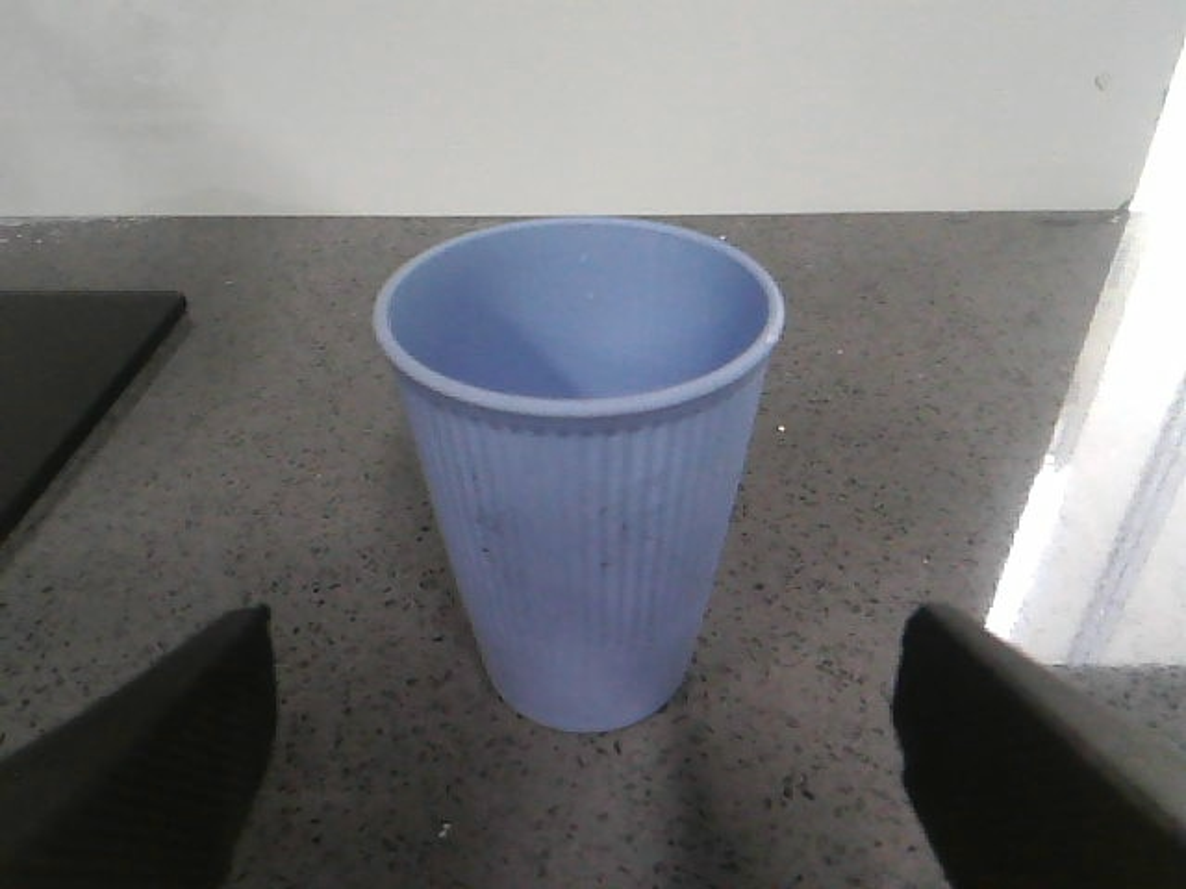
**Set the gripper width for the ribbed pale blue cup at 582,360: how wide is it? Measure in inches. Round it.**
3 in.

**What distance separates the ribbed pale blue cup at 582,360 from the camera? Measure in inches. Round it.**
9 in.

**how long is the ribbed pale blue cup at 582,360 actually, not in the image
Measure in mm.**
111 mm.

